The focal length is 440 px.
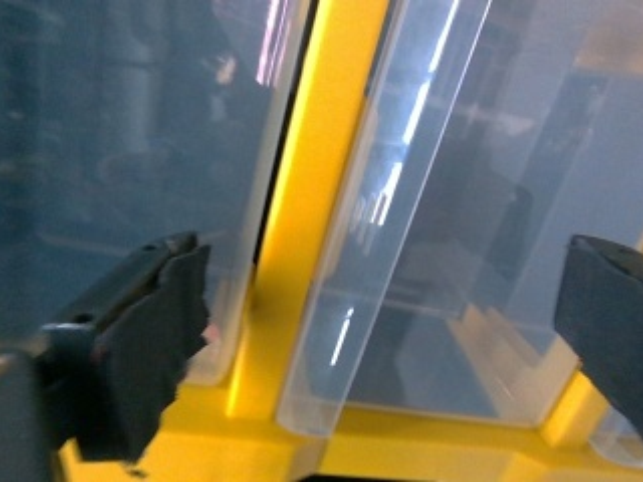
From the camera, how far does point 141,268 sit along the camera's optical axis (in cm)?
7.5

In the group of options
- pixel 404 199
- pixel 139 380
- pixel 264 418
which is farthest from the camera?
pixel 264 418

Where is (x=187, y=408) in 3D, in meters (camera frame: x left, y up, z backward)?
(0.033, -0.041, -0.108)

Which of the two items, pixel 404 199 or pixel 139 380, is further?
pixel 404 199

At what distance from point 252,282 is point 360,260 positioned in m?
0.03

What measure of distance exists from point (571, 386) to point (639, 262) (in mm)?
56

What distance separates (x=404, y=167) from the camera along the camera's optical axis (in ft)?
0.28

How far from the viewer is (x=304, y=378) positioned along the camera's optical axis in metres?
0.10

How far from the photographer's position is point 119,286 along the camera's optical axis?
0.07 meters

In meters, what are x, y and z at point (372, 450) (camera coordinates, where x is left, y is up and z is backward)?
(-0.014, -0.057, -0.116)

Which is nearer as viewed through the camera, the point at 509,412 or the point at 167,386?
the point at 167,386

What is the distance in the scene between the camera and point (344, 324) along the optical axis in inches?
3.79

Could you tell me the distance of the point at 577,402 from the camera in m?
0.12

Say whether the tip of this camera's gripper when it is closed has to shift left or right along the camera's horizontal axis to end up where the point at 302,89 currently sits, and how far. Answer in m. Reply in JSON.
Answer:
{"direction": "left", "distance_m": 0.018}

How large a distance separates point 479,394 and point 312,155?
3.35 inches

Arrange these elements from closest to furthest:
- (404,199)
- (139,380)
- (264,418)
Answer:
(139,380)
(404,199)
(264,418)

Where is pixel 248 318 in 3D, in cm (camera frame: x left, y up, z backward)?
(1.7, -1.8, -10.1)

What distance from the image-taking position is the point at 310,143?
0.09 metres

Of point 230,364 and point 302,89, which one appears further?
point 230,364

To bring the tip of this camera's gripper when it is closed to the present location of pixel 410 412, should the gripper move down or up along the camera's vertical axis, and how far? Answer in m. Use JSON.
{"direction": "down", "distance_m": 0.041}

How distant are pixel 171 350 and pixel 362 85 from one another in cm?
5.9

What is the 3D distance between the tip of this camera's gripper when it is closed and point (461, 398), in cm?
4.6

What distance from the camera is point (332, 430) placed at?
0.11 m

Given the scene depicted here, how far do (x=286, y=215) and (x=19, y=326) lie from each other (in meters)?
0.06

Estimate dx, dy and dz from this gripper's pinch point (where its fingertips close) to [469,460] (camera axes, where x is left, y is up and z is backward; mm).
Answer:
(-28, -55, -9)

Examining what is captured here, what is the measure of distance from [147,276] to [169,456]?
5.6 cm

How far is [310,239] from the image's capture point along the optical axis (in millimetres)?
94
